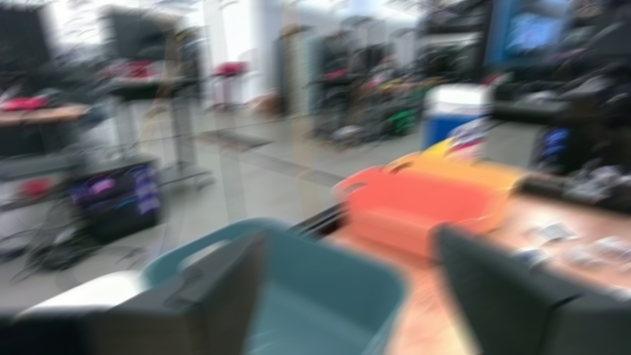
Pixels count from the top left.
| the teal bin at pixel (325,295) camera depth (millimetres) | 326 |
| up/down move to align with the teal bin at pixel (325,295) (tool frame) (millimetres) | down by 166 |
